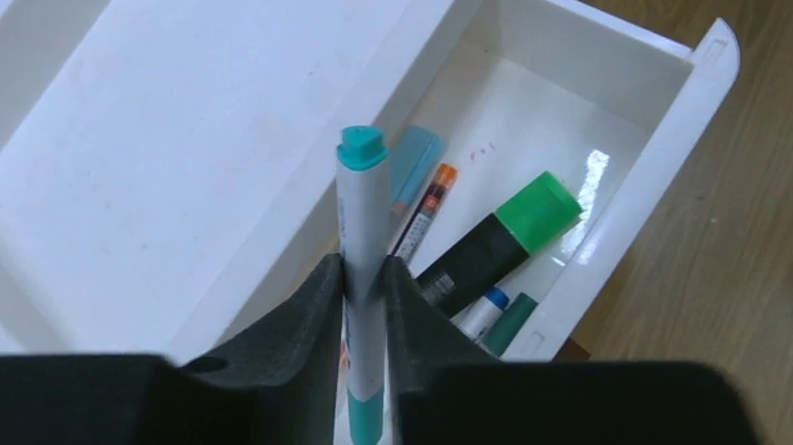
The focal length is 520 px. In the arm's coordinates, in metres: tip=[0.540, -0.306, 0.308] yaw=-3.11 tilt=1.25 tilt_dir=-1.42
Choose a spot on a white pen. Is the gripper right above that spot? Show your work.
White pen: pixel (364, 204)
Going straight down, the gripper lands at: (364, 268)
Error right in the image ≈ 0.010 m
Error up in the image ≈ 0.010 m
Image right, in the arm's axes = (cos(yaw), sin(yaw)) = (cos(-3.11), sin(-3.11)) = (-1.000, -0.032)
Image up, in the arm's axes = (-sin(yaw), cos(yaw)) = (0.032, -1.000)
Move = error right · image right + error up · image up = 0.010 · (-1.000, -0.032) + 0.010 · (0.032, -1.000) = (-0.010, -0.010) m
Target = tip + move = (0.540, -0.306) + (-0.010, -0.010) = (0.530, -0.316) m
Distance to move = √((-0.010)² + (-0.010)²) = 0.014 m
Lined up (within 0.02 m)? 0.014 < 0.02, so yes
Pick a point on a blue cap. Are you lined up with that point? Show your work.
Blue cap: pixel (496, 296)
Going straight down, the gripper lands at: (364, 268)
Error right in the image ≈ 0.023 m
Error up in the image ≈ 0.007 m (measured parallel to the ground, though from here the point appears below the landing spot)
Image right, in the arm's axes = (cos(yaw), sin(yaw)) = (cos(-3.11), sin(-3.11)) = (-1.000, -0.032)
Image up, in the arm's axes = (-sin(yaw), cos(yaw)) = (0.032, -1.000)
Move = error right · image right + error up · image up = 0.023 · (-1.000, -0.032) + 0.007 · (0.032, -1.000) = (-0.023, -0.008) m
Target = tip + move = (0.540, -0.306) + (-0.023, -0.008) = (0.517, -0.314) m
Distance to move = √((-0.023)² + (-0.008)²) = 0.024 m
Lined up (within 0.02 m)? 0.024 ≥ 0.02, so no
